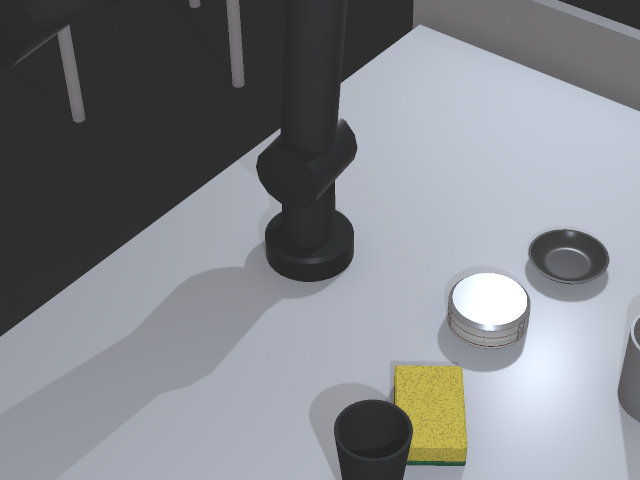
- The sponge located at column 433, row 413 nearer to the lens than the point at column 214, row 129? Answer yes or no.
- Yes.
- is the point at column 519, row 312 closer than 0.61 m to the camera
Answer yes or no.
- No.
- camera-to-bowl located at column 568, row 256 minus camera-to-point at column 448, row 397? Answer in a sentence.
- The depth offset of the bowl located at column 568, row 256 relative to the point at column 448, row 397 is 0.18 m.
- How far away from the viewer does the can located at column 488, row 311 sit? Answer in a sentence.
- The distance between the lens and the can located at column 488, row 311 is 1.29 m.
